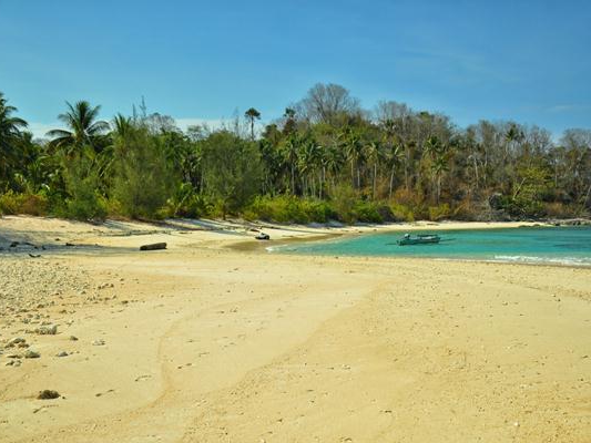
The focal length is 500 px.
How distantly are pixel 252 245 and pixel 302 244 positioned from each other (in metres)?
4.23

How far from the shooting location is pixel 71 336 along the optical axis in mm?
7778

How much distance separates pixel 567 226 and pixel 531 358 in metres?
79.4

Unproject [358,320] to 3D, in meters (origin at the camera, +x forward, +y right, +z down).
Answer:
(9.55, 1.22, 1.91)

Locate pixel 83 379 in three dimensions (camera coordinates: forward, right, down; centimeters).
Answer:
(609, -257, 192)

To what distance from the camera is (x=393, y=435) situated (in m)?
4.78

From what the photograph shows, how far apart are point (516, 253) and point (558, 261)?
577cm

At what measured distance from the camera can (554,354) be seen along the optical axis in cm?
732

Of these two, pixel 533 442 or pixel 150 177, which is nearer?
pixel 533 442

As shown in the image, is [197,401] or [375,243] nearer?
[197,401]

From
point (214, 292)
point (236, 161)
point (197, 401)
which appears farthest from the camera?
point (236, 161)

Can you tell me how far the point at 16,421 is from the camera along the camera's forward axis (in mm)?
4927

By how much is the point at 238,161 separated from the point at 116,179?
15594 millimetres

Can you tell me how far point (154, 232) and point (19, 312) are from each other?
30.1 m

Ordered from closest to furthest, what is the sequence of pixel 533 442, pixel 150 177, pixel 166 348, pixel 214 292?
pixel 533 442 → pixel 166 348 → pixel 214 292 → pixel 150 177

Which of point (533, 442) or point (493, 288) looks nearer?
point (533, 442)

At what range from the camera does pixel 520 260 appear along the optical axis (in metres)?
24.1

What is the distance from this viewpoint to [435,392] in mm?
5851

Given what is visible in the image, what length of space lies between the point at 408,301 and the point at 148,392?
7375 millimetres

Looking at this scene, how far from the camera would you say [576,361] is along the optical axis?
7036 mm

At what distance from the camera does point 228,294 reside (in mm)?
12440

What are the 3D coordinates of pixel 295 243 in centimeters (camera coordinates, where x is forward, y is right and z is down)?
(3835, 1, 167)

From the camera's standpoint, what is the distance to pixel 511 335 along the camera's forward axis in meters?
8.48
